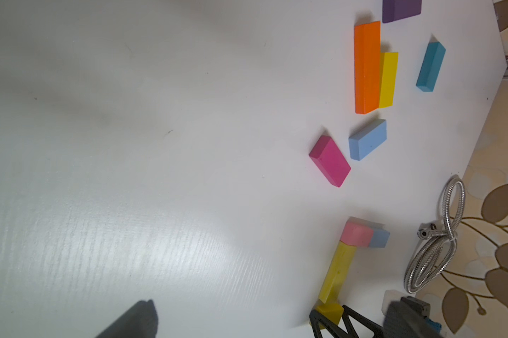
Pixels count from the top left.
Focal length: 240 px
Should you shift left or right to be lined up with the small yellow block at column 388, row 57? Right
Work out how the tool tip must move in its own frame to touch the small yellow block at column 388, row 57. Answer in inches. 5.5 inches right, 3.2 inches up and 9.8 inches forward
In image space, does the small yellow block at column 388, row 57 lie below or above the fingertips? Above
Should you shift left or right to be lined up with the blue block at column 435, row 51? Right
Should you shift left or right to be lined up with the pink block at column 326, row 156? Right
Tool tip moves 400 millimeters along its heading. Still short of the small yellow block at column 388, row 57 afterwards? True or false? False
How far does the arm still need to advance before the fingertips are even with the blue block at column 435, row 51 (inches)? About 12.7 inches
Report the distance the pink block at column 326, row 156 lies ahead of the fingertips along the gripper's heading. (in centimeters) About 18.6 centimeters
